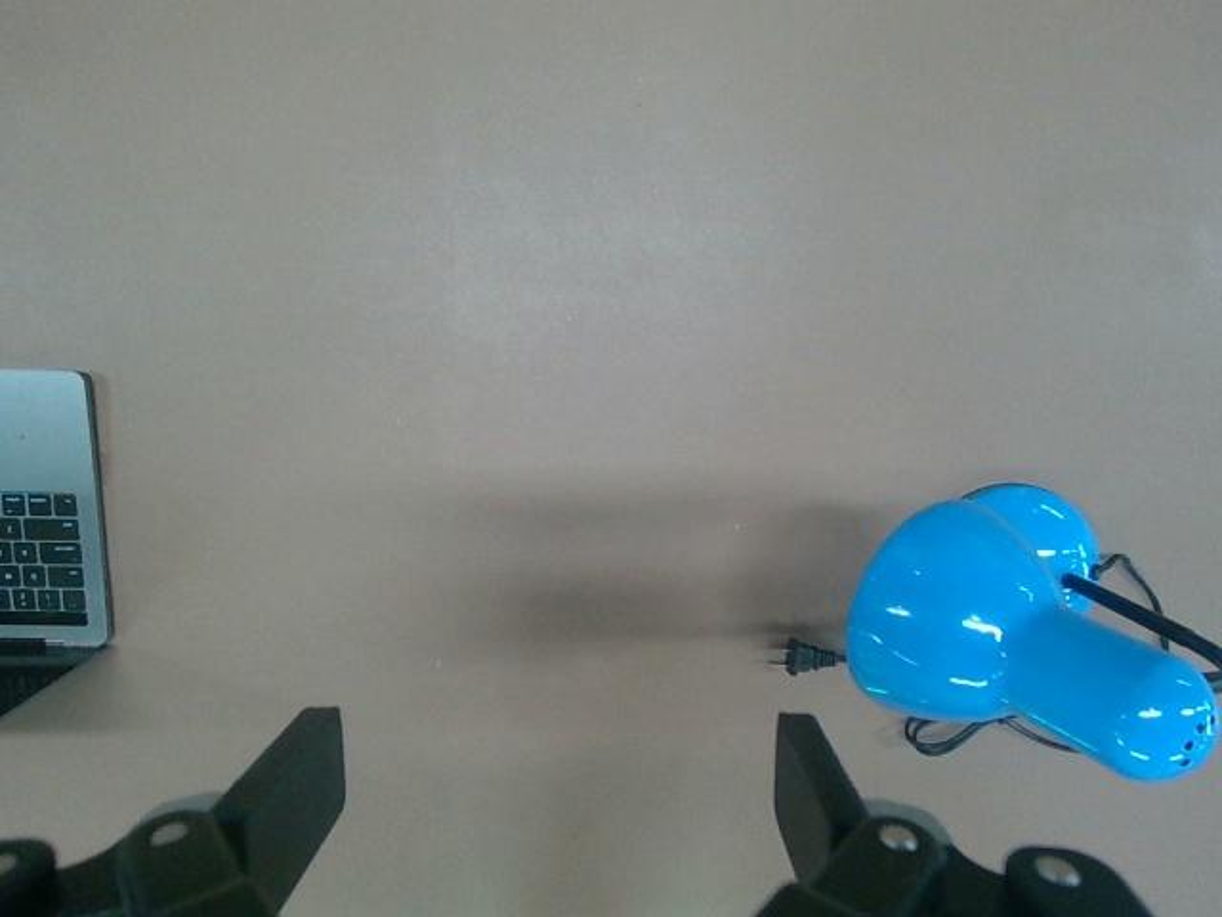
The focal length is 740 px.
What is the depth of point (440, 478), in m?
0.561
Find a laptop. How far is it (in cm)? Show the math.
Location: (52, 535)
Edges: (56, 371), (56, 679)
Size in the image = 679 - 371 = 308 px
Real size ≈ 22.4 cm
Depth = focal length * real size / size in the image = 740 * 22.4 / 308 = 53.8 cm
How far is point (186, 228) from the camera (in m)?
0.530
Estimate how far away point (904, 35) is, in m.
0.519
